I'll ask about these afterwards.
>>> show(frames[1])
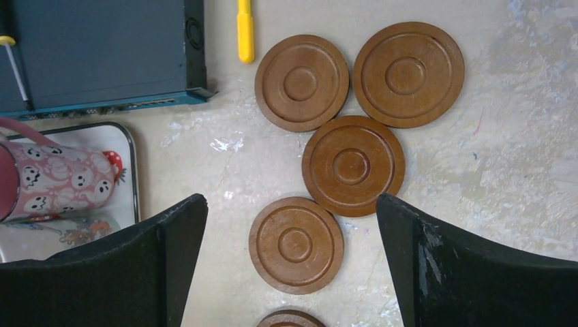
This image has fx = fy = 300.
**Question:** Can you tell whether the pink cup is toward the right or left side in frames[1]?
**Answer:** left

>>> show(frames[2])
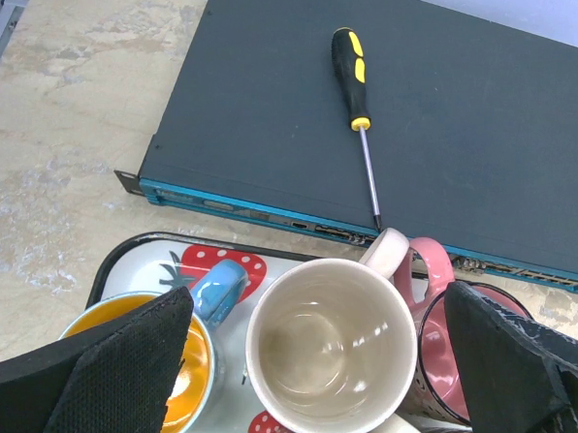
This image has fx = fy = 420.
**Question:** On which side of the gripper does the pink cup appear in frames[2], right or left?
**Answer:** right

